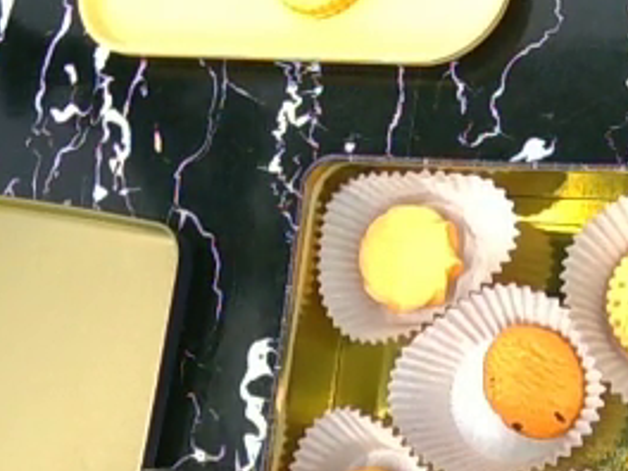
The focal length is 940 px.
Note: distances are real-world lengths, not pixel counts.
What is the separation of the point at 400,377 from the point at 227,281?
0.382 feet

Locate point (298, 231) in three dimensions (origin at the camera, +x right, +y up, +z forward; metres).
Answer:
(-0.005, 0.001, 0.353)

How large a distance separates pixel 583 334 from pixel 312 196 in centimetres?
11.6

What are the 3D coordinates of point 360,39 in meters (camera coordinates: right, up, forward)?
(0.021, 0.083, 0.418)

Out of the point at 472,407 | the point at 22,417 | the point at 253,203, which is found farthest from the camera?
the point at 22,417

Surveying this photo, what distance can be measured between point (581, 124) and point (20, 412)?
0.30 meters

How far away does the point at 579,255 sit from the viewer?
0.32m

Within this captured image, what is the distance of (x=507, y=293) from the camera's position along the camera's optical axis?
332mm

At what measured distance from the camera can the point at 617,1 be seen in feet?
1.21

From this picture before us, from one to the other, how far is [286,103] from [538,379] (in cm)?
17.9

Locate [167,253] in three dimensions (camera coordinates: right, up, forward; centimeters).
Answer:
(-6.6, -0.9, 44.4)

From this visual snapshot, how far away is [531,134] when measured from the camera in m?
0.37

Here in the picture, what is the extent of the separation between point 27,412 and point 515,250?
25.8cm

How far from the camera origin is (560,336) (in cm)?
32.4

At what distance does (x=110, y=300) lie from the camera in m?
0.46

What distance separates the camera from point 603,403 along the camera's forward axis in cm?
31.0

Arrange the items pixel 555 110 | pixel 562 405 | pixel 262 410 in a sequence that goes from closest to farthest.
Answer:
pixel 562 405 < pixel 555 110 < pixel 262 410

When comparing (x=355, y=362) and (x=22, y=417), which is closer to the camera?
(x=355, y=362)

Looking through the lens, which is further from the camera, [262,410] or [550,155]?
[262,410]

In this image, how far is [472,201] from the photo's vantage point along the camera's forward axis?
0.35 metres

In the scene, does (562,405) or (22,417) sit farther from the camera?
(22,417)

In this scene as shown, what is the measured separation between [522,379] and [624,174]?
0.267ft

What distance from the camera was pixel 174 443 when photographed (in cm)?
42.3
